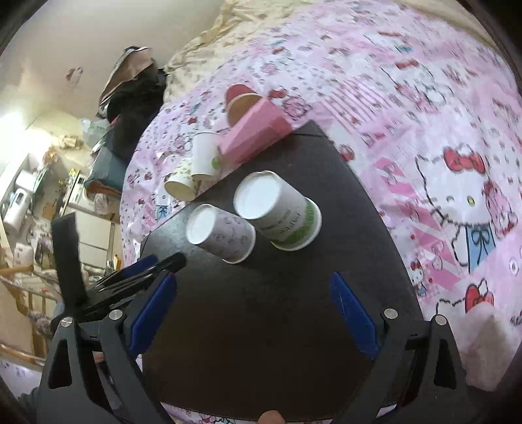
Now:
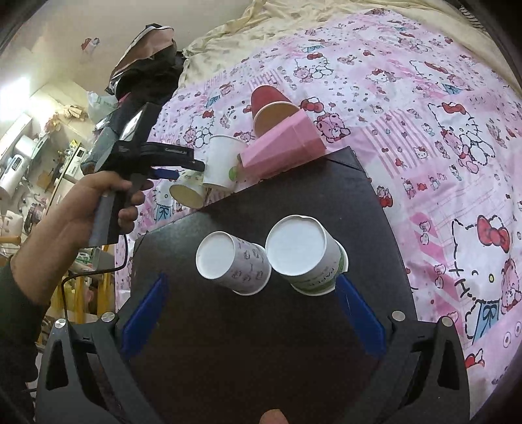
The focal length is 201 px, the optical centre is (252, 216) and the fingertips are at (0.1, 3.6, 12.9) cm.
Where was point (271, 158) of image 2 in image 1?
[244, 142]
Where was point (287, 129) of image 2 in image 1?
[252, 115]
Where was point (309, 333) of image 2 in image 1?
[295, 287]
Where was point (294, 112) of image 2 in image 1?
[257, 99]
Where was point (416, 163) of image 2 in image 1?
[371, 117]
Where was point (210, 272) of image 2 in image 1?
[197, 239]
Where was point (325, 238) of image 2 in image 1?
[280, 184]
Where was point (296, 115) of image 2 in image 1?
[258, 102]
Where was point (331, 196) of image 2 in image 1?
[298, 163]
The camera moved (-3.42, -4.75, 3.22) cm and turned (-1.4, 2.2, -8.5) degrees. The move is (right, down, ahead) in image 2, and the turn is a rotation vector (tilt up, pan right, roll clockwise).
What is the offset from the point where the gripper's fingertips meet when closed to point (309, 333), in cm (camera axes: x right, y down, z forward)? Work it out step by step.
Match in image 1: (295, 287)
Lens distortion: too large to triangulate
Depth by eye ≈ 19.0 cm
Right of the camera ≈ 6.3 cm
Down from the camera ≈ 12.9 cm
From the fingertips = (right, down, depth) − fingertips = (6.3, 12.9, 19.0) − (0.1, 3.6, 12.9) = (6.2, 9.3, 6.1) cm
Between the fingers? no
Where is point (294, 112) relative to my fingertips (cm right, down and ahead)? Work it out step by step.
Match in image 1: (257, 99)
Lens distortion: too large to triangulate
Depth by eye ≈ 27.2 cm
Right of the camera ≈ 6.4 cm
Down from the camera ≈ -16.0 cm
From the fingertips = (right, down, depth) − fingertips = (6.4, -16.0, 27.2) − (0.1, 3.6, 12.9) = (6.3, -19.6, 14.3) cm
Between the fingers? no
